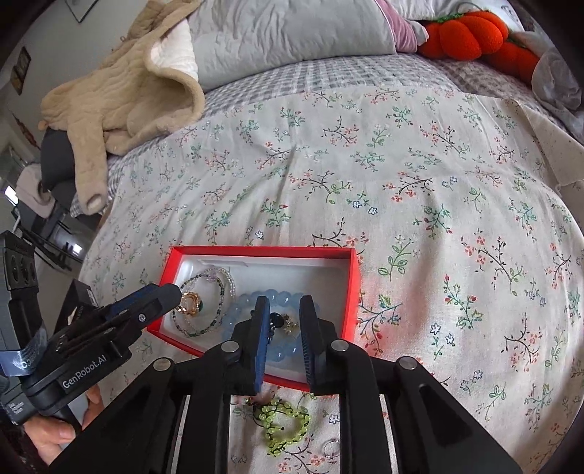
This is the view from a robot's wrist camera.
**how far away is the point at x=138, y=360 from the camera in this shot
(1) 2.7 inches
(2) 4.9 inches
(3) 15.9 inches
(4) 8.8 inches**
(4)

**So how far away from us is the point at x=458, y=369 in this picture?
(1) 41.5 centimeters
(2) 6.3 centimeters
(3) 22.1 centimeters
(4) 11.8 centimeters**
(4)

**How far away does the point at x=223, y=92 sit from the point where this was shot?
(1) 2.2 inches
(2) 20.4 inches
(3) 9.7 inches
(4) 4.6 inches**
(2)

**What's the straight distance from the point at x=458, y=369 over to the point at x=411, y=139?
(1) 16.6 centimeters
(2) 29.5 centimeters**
(2)

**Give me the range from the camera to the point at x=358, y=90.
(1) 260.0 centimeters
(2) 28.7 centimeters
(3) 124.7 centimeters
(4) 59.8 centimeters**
(2)

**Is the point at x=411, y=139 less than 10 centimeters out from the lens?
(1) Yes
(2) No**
(2)

